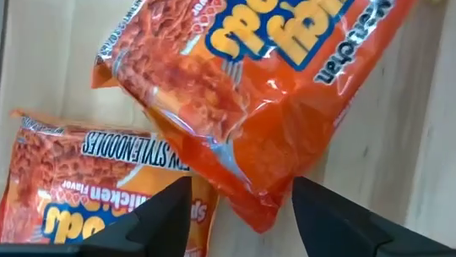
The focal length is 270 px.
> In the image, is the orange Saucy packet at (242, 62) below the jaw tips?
No.
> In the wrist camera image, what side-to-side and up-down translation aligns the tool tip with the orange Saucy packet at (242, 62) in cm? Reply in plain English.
Correction is 0.2 cm left and 4.8 cm up.
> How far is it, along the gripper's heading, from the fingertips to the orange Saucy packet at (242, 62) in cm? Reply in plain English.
1.8 cm in the pointing direction.
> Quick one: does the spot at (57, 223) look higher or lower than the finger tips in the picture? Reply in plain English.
The spot at (57, 223) is lower in the picture.
